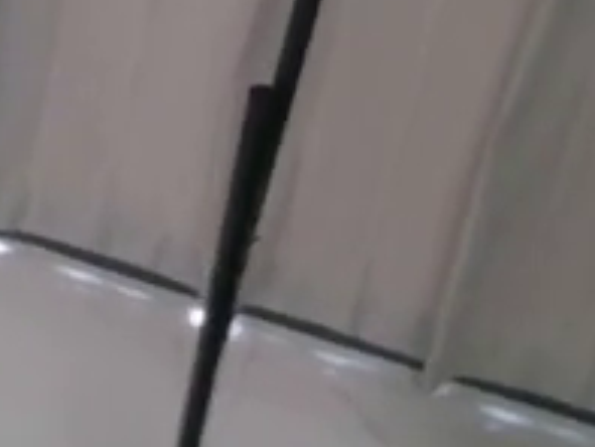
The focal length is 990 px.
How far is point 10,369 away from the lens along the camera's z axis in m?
1.477

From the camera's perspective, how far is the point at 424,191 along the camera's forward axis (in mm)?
1642

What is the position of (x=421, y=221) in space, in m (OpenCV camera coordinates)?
(0.203, -0.002, 1.667)

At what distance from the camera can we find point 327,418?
1.588 metres

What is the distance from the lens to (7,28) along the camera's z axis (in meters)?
1.586

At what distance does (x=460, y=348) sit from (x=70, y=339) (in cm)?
66.8

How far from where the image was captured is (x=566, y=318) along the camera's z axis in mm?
1696

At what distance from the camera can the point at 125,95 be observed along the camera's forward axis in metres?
1.615

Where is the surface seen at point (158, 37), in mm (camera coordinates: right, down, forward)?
(-228, -301, 1557)

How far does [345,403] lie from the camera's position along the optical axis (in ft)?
5.364

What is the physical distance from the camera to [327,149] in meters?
1.634

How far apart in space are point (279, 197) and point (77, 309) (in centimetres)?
39.6

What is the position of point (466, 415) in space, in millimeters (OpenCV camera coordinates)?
(279, 324, 1688)

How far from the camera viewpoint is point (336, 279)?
173.5 cm

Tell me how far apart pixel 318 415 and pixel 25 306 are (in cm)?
51.9
